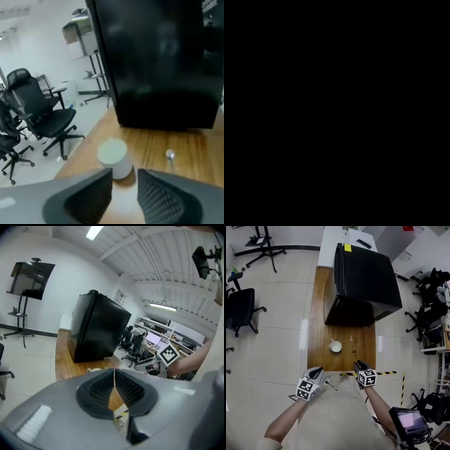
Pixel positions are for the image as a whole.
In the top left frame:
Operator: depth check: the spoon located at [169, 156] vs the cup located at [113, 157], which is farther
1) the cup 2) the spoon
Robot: 2
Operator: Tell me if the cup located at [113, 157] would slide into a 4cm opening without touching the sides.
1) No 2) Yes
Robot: 1
